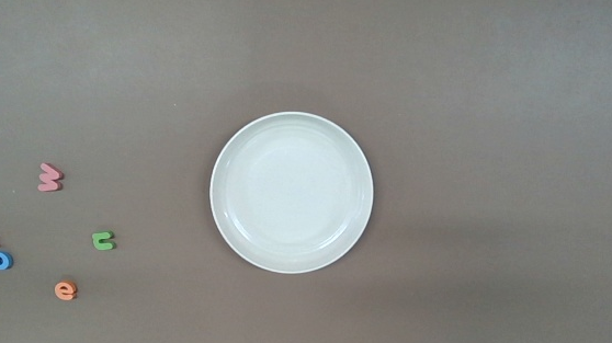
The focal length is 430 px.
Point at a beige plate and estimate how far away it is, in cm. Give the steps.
Pixel: (292, 192)
Opposite edges: (210, 192), (373, 192)
Size in pixels = 373 − 210 = 163 px
Real size ≈ 19.9 cm
Depth = focal length × real size / size in pixels = 430 × 19.9 / 163 = 52.5 cm
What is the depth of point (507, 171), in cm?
53.0
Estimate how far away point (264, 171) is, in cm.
53.0
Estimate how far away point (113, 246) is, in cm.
56.1
